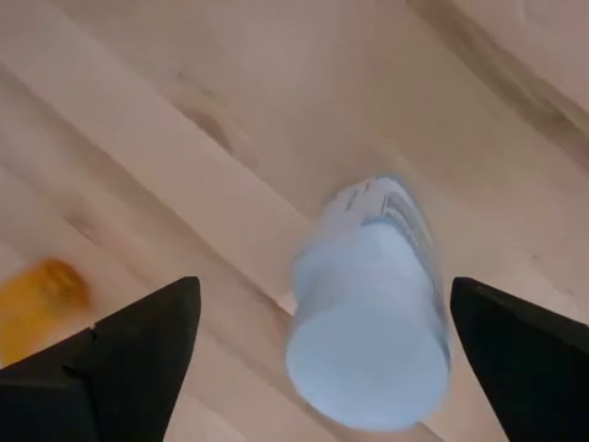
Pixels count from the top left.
If the photo is rotated 180 degrees, on which side of the orange bottle @ <16, 310> does the white bottle @ <369, 322> appear, left or right?
Left.
Would the white bottle @ <369, 322> need a longer hook than the orange bottle @ <16, 310> to pull it in to the camera?
No.
A vertical partition drawn in the image halfway between the white bottle @ <369, 322> and the orange bottle @ <16, 310> splits the picture in two. Which part holds the orange bottle @ <16, 310>: right or left?
Left.
In a depth map from this camera where larger values mean farther, would the orange bottle @ <16, 310> have a larger value than the white bottle @ <369, 322>?
Yes.
